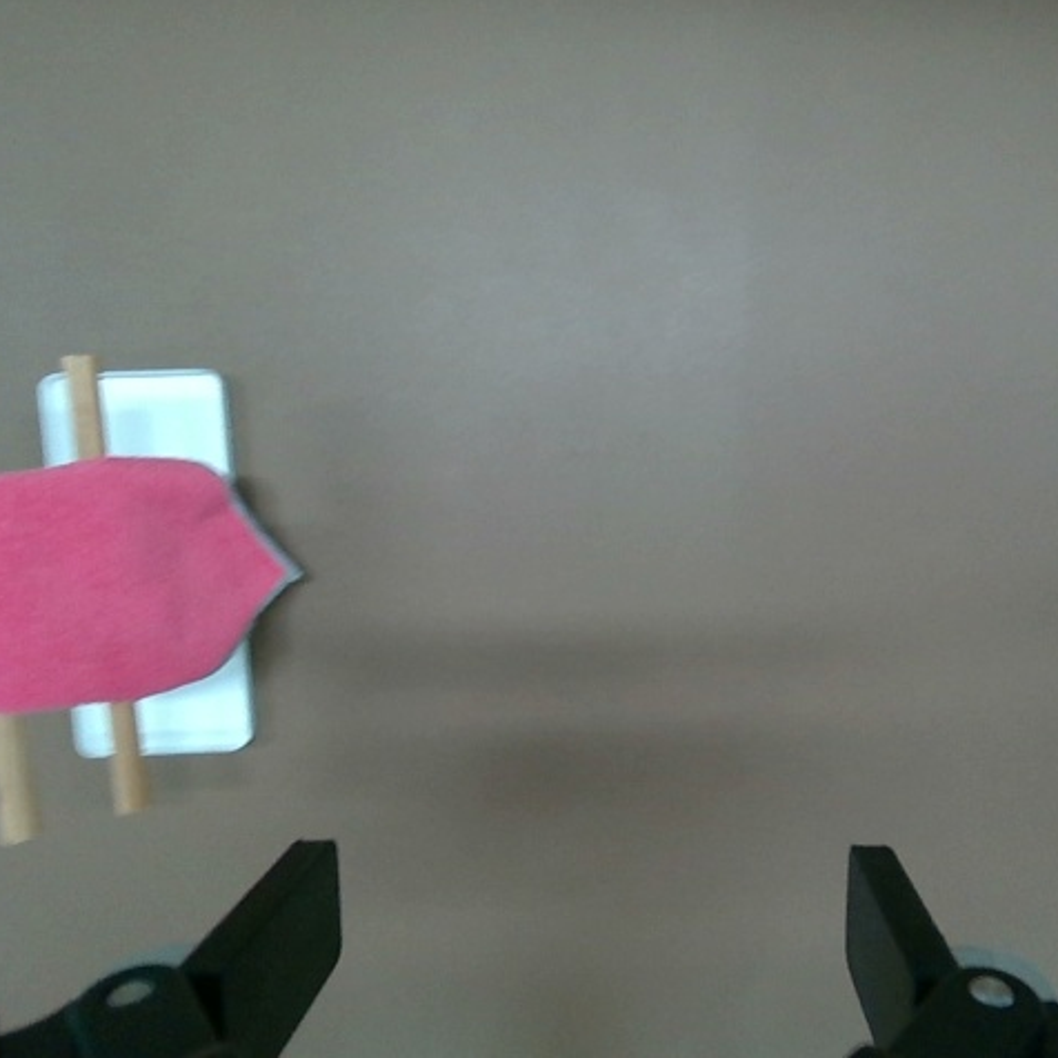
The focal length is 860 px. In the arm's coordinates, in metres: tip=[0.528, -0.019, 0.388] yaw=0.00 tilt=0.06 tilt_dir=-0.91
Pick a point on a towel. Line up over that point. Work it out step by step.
Towel: pixel (85, 583)
Spot straight below the gripper: (614, 546)
Error right in the picture: about -0.269 m
Error up in the picture: about 0.006 m (measured parallel to the ground, though from here the point appears below the landing spot)
Picture right, in the arm's axes = (cos(yaw), sin(yaw)) = (cos(0.00), sin(0.00)) = (1.000, 0.000)
Picture up, in the arm's axes = (-sin(yaw), cos(yaw)) = (0.000, 1.000)
Move = error right * picture right + error up * picture up = -0.269 * (1.000, 0.000) + 0.006 * (0.000, 1.000) = (-0.269, 0.006) m
Target = tip + move = (0.528, -0.019) + (-0.269, 0.006) = (0.259, -0.013) m
Distance to move = sqrt((-0.269)^2 + 0.006^2) = 0.269 m
Lined up to begin with (within 0.02 m)? 0.269 >= 0.02, so no
